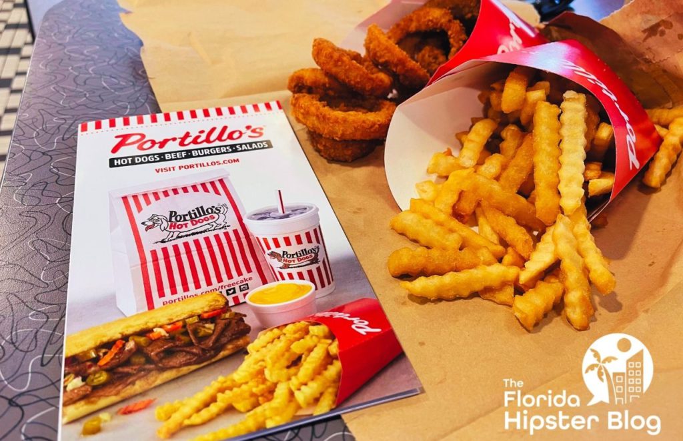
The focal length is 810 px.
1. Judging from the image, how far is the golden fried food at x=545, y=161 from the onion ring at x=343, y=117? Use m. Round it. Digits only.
0.13
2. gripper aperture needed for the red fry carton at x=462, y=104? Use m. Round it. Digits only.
0.11
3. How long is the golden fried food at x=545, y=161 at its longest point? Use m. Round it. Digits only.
0.06
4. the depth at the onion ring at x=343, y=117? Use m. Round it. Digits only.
0.49
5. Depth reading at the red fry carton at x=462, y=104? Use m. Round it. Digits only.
0.50
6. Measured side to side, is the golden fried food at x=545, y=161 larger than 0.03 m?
no
